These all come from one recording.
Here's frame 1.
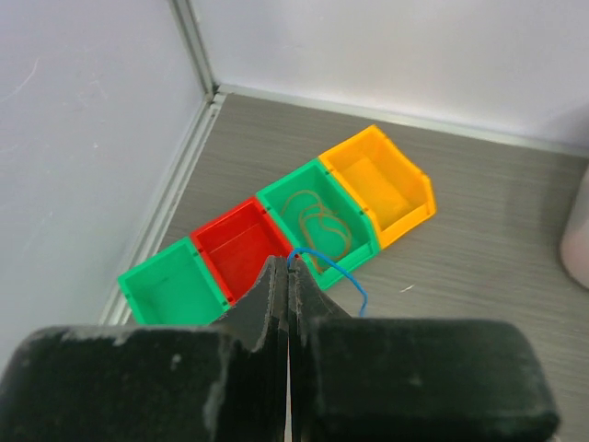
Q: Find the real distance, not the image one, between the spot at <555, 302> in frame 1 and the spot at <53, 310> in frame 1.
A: 0.762 m
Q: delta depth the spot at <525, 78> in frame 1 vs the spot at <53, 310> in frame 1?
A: 0.084 m
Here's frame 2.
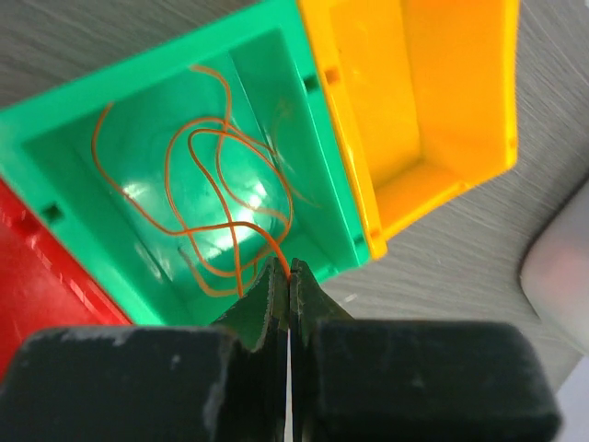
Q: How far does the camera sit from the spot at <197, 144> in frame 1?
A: 0.727 m
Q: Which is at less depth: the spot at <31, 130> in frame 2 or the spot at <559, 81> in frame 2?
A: The spot at <31, 130> in frame 2
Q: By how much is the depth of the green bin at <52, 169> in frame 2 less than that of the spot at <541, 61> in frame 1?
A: 0.435 m
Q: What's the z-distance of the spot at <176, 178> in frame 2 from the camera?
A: 0.217 m
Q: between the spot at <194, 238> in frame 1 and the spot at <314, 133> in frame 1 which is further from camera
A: The spot at <314, 133> in frame 1
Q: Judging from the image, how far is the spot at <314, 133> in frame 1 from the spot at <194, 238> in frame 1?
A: 0.325 m
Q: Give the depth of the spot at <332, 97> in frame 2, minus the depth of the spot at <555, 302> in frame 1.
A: -0.407 m
